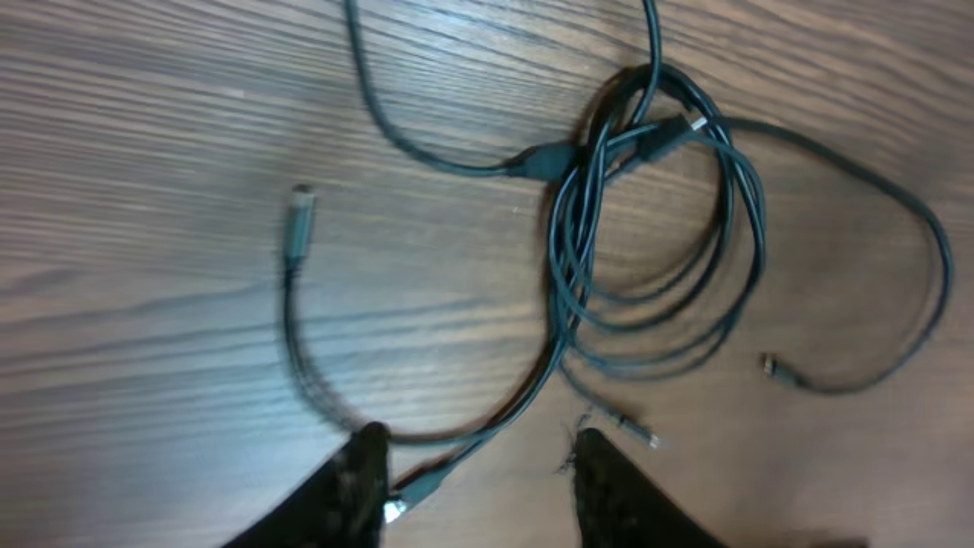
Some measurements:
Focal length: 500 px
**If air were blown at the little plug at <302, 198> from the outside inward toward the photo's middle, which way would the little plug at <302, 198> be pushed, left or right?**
Right

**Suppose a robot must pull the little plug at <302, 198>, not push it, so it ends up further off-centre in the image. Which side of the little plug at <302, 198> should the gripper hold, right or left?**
Left

